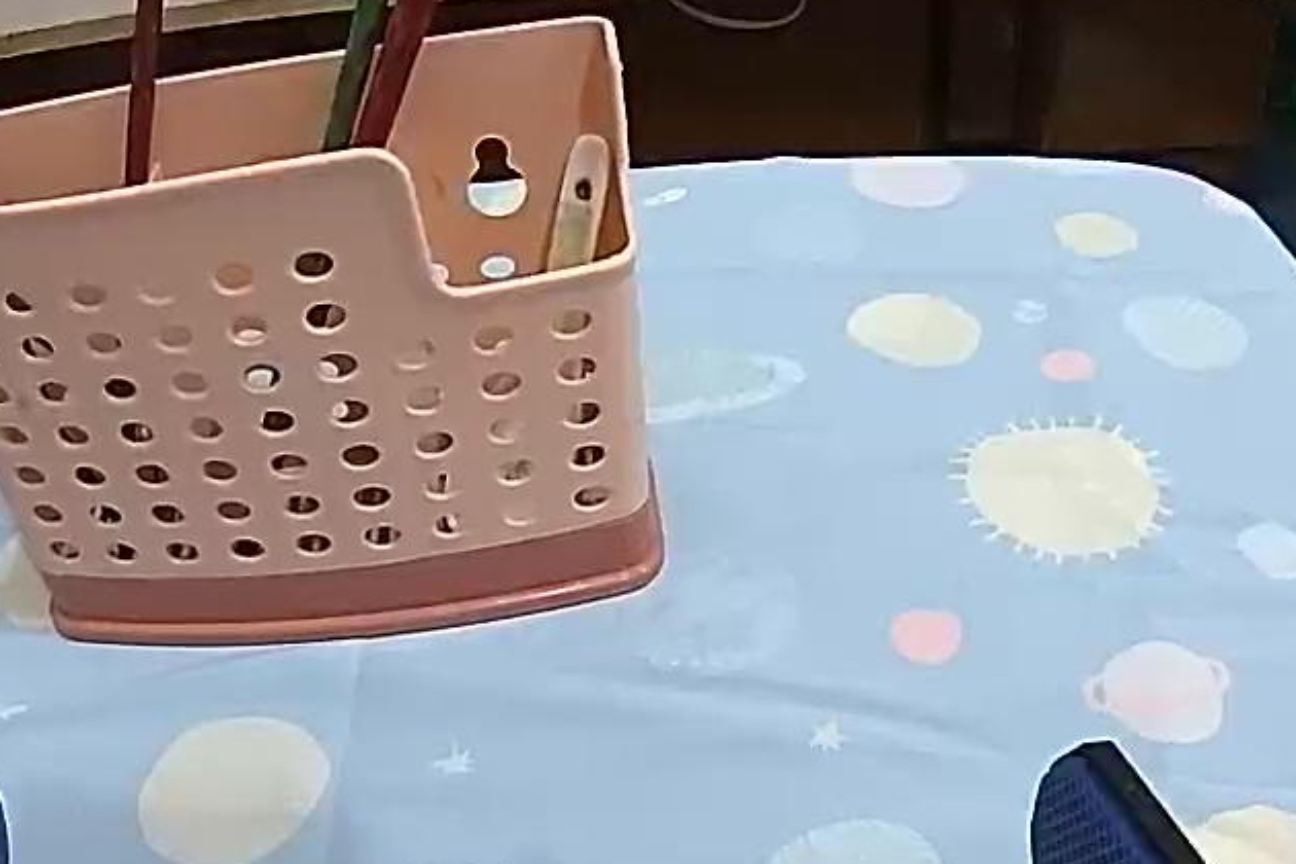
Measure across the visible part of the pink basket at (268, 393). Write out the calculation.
Real span ≈ 15.8 cm
Opposite edges: (239, 69), (327, 636)
Span in pixels = sqrt((327 - 239)^2 + (636 - 69)^2) = 574 px
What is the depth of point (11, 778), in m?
0.32
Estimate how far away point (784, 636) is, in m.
0.33
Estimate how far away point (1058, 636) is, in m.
0.32
